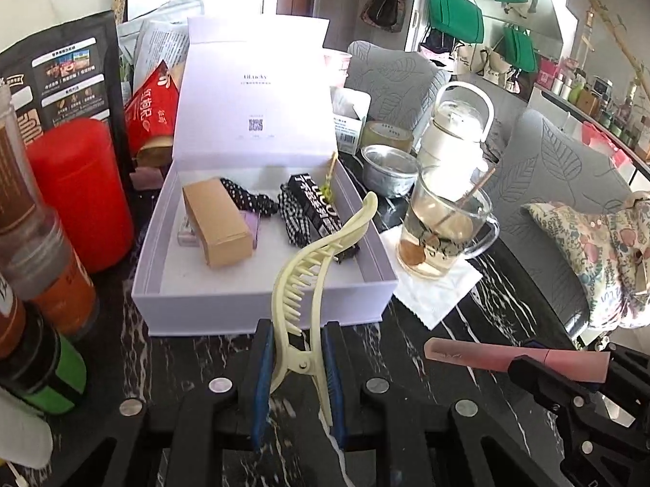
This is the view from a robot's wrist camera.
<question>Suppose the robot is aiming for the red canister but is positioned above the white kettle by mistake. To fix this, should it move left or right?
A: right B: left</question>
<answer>B</answer>
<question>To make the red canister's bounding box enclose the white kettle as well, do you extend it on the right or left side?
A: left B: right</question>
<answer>B</answer>
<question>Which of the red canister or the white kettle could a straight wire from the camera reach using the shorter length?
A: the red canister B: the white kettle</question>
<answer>A</answer>
